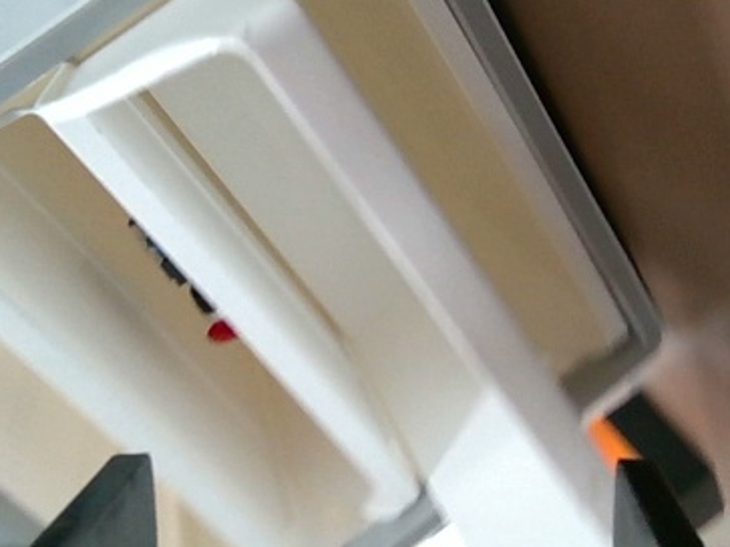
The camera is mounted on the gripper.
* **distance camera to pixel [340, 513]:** 16.2 inches.
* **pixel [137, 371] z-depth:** 14.1 inches.
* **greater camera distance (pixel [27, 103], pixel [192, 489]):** Pixel [192, 489].
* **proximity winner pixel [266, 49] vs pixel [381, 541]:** Pixel [266, 49].
